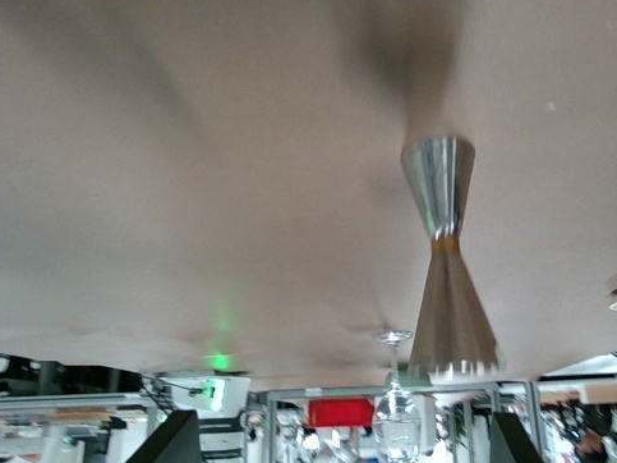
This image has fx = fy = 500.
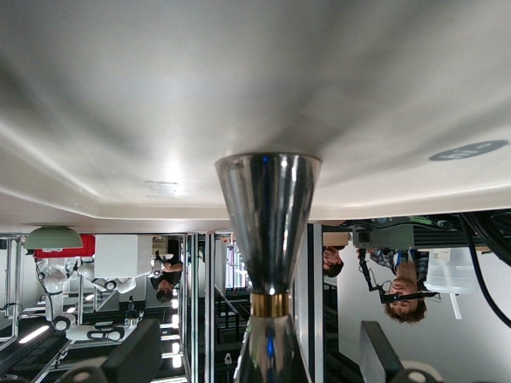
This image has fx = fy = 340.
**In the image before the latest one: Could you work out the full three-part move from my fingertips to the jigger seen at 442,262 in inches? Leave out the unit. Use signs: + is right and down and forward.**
+1.7, -2.0, +3.3

